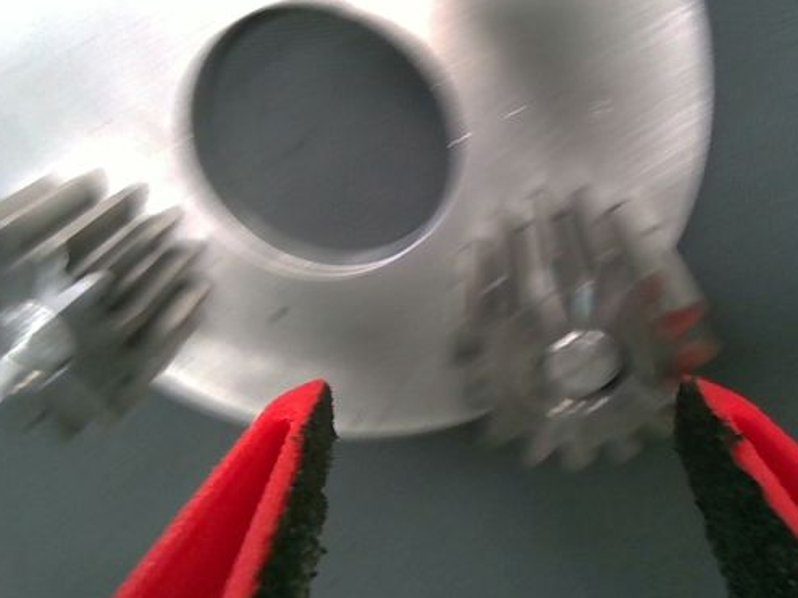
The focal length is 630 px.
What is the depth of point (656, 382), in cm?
10.7
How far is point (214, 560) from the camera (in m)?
0.06
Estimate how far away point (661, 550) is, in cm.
16.2
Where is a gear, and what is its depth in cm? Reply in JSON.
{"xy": [67, 296], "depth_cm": 10.0}
